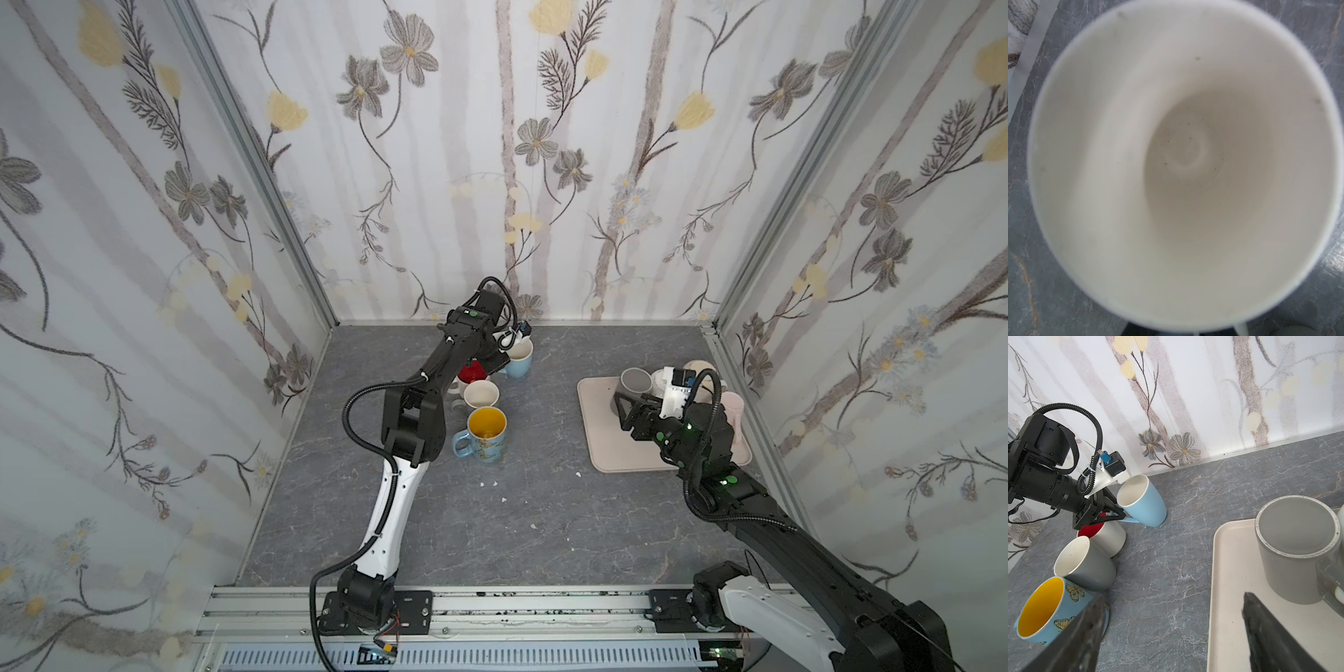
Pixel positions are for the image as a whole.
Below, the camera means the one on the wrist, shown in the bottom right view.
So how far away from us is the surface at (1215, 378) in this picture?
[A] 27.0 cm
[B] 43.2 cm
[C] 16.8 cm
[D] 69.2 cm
B
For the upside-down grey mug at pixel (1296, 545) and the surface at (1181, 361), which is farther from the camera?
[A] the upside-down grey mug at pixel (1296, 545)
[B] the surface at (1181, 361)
B
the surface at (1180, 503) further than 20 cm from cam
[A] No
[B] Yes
B
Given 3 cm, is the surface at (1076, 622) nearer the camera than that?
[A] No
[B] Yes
A
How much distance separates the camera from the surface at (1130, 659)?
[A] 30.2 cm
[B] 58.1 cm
A
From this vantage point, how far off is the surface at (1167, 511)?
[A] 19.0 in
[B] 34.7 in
A
